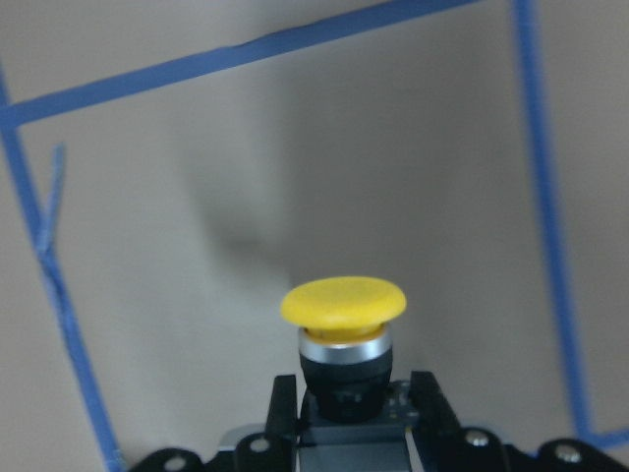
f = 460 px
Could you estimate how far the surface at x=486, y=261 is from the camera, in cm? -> 21.5 centimetres
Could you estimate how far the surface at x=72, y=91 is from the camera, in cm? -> 20.4 centimetres
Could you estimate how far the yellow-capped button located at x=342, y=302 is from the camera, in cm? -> 14.4 centimetres
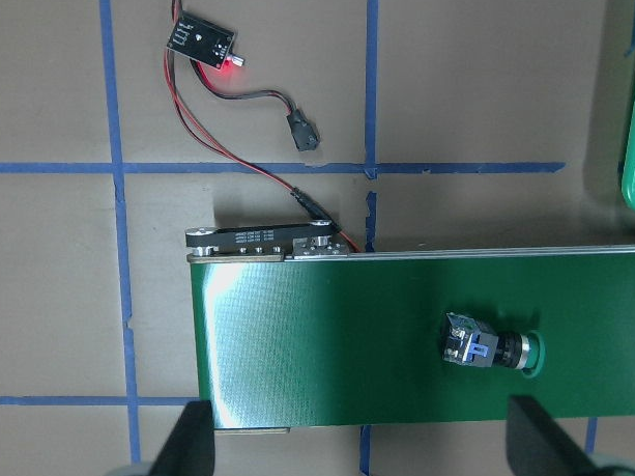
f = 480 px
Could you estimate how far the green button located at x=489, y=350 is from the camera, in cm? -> 39.3 centimetres
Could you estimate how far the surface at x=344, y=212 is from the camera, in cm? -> 46.3 centimetres
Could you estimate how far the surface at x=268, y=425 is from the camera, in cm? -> 42.1 centimetres
